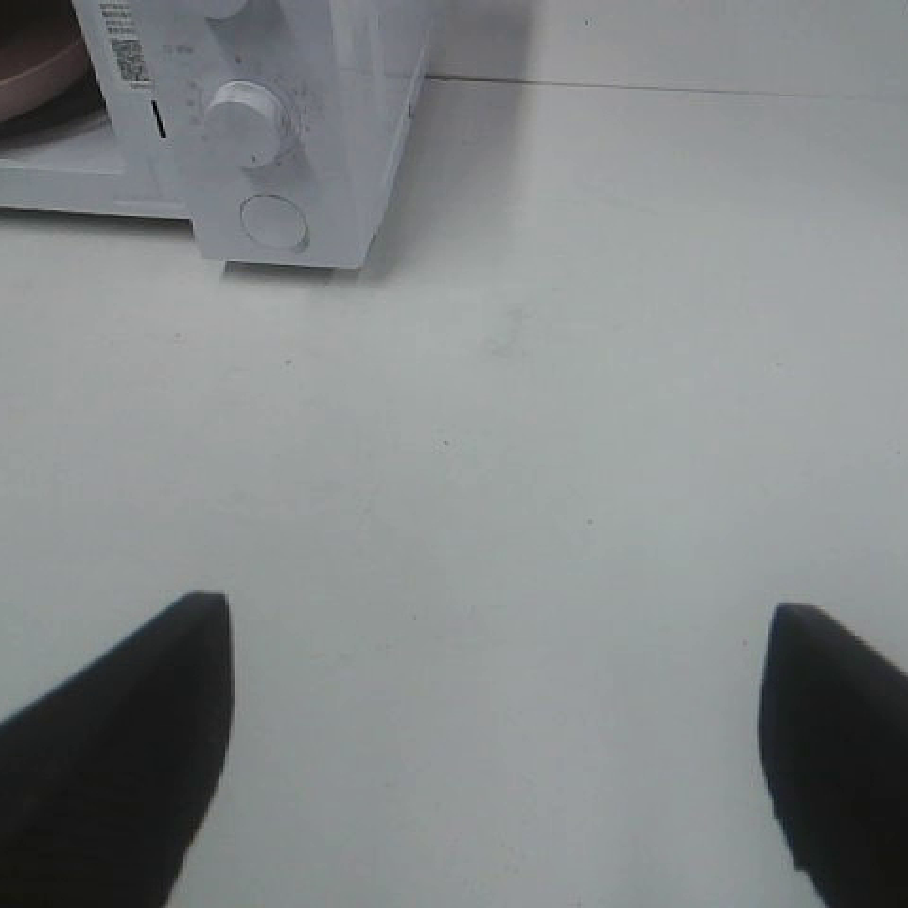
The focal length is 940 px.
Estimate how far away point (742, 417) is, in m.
0.471
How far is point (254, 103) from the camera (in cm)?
44.2
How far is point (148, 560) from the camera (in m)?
0.413
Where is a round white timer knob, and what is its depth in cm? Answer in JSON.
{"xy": [248, 123], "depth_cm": 44.6}
